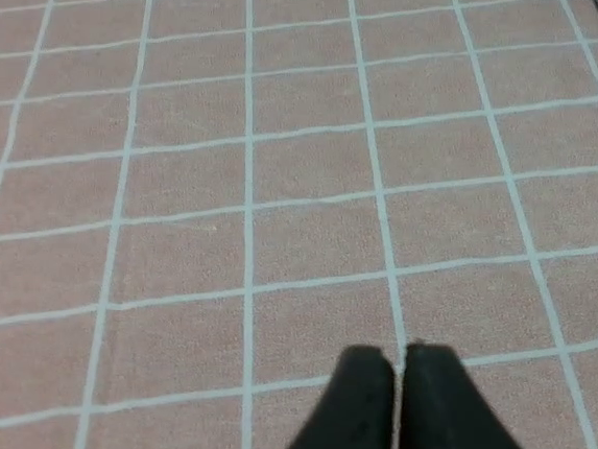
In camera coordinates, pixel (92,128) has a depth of 400 mm.
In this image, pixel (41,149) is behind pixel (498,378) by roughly 105 mm.
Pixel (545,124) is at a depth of 370 mm.
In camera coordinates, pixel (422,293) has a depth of 316 mm.
